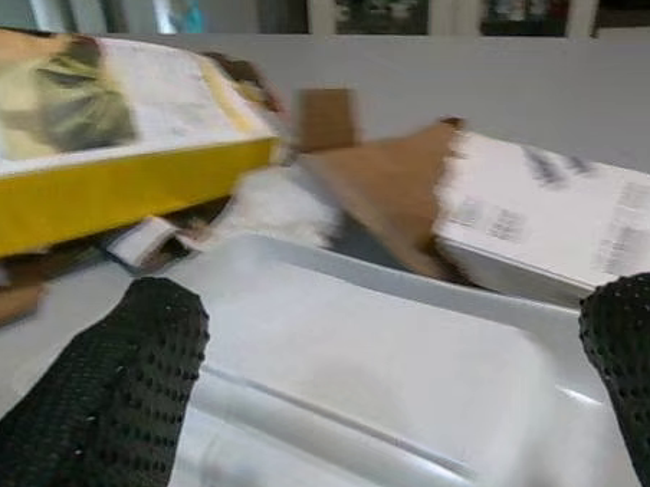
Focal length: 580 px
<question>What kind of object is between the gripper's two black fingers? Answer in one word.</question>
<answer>Tray</answer>
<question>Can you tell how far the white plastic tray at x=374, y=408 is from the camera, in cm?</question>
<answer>That's 14.1 centimeters.</answer>
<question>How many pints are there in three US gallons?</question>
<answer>There are 24 pints in three US gallons.</answer>
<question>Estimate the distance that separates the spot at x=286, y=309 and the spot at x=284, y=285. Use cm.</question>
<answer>I'd say 1.6 centimeters.</answer>
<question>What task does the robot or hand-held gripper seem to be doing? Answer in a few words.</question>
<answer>Sorting packaging waste</answer>
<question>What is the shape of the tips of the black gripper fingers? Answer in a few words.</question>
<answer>Rounded, with small bumps</answer>
